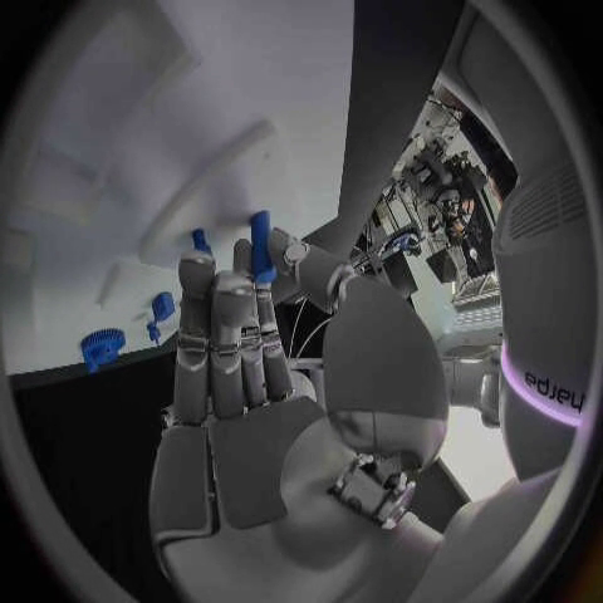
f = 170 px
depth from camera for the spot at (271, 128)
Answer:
7.4 centimetres
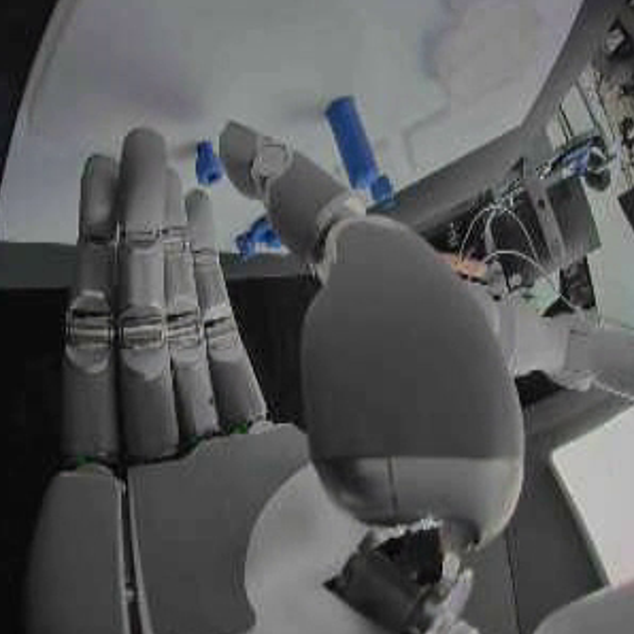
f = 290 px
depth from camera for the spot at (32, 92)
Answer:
5.4 centimetres
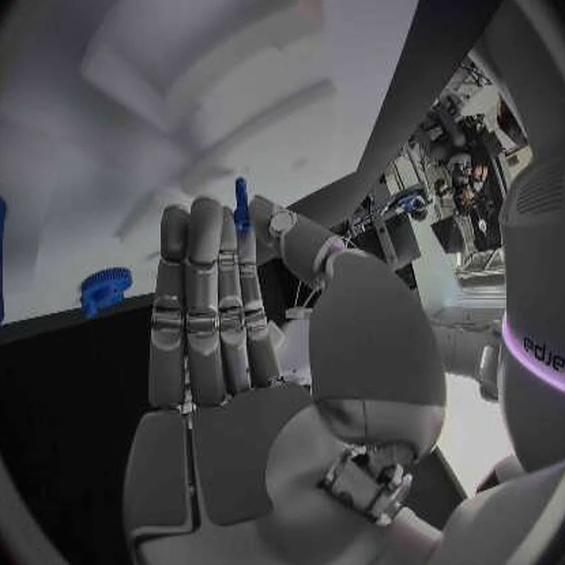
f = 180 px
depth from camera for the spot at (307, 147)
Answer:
13.7 centimetres
